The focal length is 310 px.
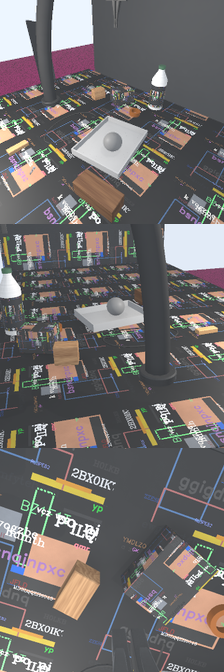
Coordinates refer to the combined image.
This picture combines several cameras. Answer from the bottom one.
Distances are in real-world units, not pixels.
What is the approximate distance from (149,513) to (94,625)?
0.196 meters

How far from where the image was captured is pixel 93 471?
1.416 ft

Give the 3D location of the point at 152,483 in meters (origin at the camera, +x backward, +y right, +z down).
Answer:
(-0.439, 0.056, -0.107)

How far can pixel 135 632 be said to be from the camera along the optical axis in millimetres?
125

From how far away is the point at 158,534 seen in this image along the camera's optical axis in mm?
454

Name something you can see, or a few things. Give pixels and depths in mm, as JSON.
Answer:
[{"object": "box", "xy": [166, 575], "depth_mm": 407}, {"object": "block", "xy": [77, 590], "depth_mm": 424}]

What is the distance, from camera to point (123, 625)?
0.502 m

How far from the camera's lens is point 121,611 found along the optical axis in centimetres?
49.5

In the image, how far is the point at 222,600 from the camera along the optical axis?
49.4 cm

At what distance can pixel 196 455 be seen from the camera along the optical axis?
1.410 ft

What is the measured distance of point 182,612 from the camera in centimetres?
49.8

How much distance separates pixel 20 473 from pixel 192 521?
25.1cm

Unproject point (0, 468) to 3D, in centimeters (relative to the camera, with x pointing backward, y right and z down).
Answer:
(-42.6, -15.2, -12.5)

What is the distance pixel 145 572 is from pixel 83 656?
203 millimetres
